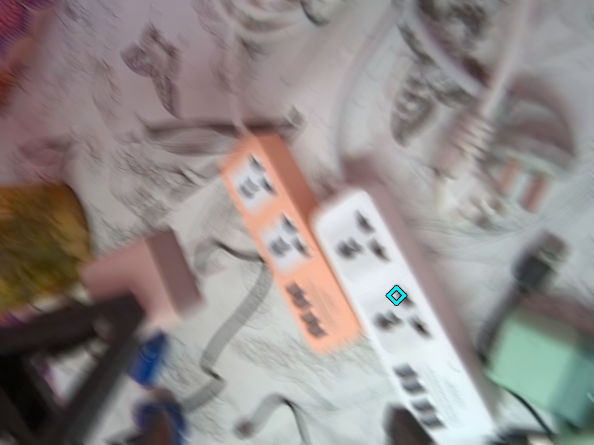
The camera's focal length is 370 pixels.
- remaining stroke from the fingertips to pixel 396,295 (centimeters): 12.8
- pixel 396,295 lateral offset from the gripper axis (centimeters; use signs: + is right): 7.2
